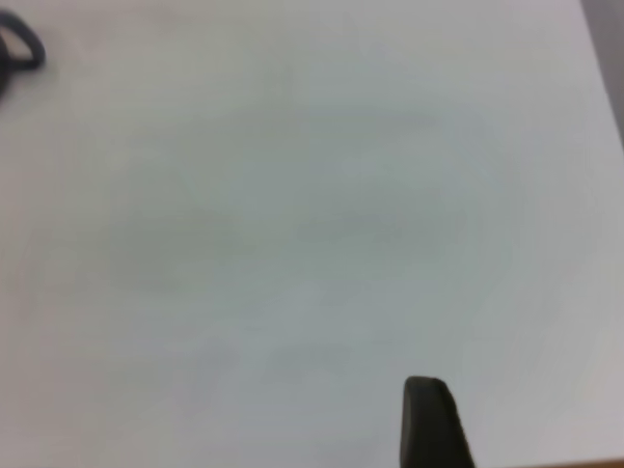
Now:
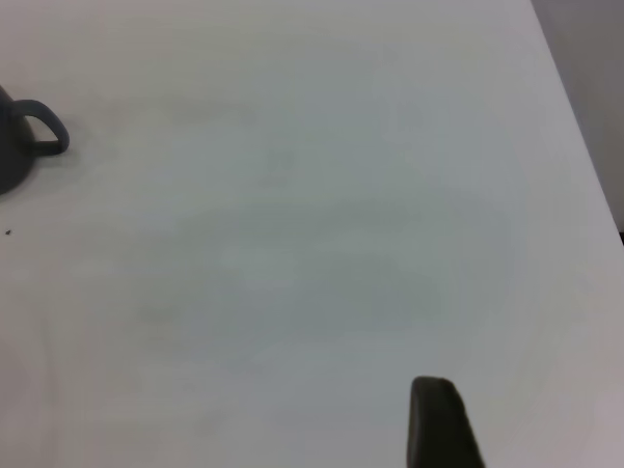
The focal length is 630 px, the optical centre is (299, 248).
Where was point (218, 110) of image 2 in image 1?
[206, 24]
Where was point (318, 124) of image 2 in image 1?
[314, 42]
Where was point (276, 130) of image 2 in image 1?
[269, 48]
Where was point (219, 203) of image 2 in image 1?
[208, 129]
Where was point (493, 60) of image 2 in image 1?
out of view
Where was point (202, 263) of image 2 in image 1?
[191, 192]
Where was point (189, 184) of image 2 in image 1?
[176, 106]
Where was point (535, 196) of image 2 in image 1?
[541, 126]
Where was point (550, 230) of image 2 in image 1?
[555, 163]
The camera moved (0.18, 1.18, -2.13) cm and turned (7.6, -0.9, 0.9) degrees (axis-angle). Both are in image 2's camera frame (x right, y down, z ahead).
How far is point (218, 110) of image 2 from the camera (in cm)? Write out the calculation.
Same point in image 1: (206, 24)
Lens distortion: small
With the camera's turn undone = (206, 24) rotated by (-7.6, 0.9, -0.9) degrees = (217, 116)
Parallax in y = 116 - 110 = 6 px, too small to triangulate
Estimated depth: about 61.5 cm
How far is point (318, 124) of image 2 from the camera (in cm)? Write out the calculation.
Same point in image 1: (314, 42)
Lens distortion: small
With the camera's turn undone = (314, 42) rotated by (-7.6, 0.9, -0.9) degrees = (321, 131)
Parallax in y = 131 - 124 = 7 px, too small to triangulate
Estimated depth: about 60.8 cm
